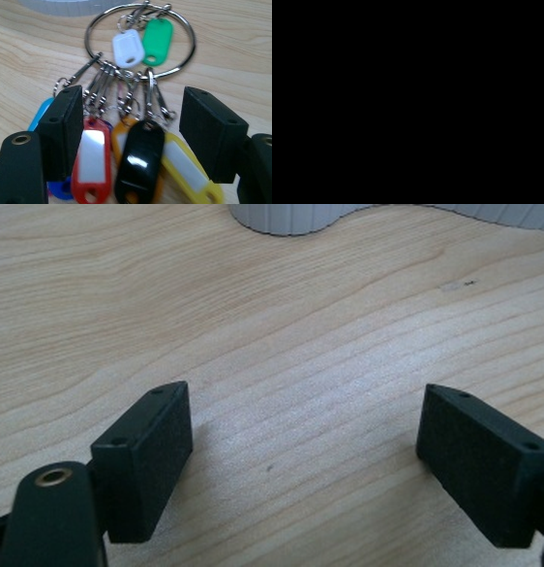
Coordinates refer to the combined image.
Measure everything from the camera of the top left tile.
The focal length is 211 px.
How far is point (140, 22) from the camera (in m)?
0.183
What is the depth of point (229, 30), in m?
0.174
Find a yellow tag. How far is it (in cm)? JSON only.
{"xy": [188, 168], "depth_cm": 11.5}
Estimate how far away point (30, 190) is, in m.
0.047
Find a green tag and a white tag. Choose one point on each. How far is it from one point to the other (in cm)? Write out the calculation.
Green tag: pixel (158, 39), depth ≈ 16.6 cm
White tag: pixel (129, 49), depth ≈ 16.1 cm
Difference in the image plane ≈ 2.5 cm
Depth difference = 16.6 - 16.1 = 0.5 cm
Total distance = √(difference in the image plane² + depth difference²) = √(2.5² + 0.5²) = 2.5 cm
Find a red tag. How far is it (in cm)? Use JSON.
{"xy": [91, 161], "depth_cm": 11.3}
